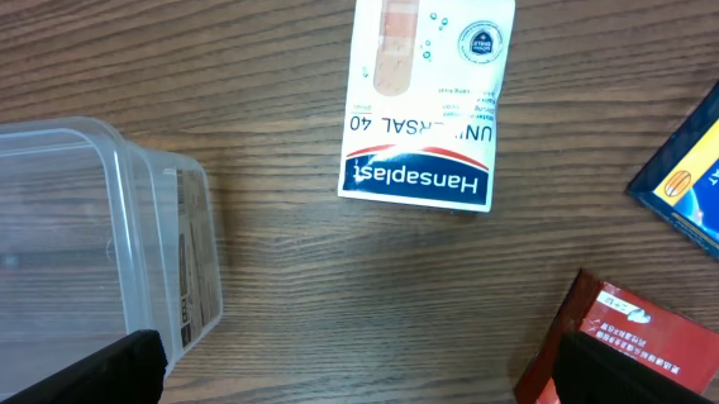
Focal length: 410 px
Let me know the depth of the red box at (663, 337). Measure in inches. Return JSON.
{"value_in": 8.3}
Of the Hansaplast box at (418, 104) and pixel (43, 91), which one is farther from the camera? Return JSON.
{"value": "pixel (43, 91)"}
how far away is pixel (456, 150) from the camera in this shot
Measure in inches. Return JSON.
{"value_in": 8.1}
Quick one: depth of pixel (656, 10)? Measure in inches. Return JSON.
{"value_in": 9.0}
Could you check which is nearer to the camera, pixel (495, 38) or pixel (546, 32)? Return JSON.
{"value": "pixel (495, 38)"}
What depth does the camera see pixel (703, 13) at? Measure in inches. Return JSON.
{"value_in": 8.9}
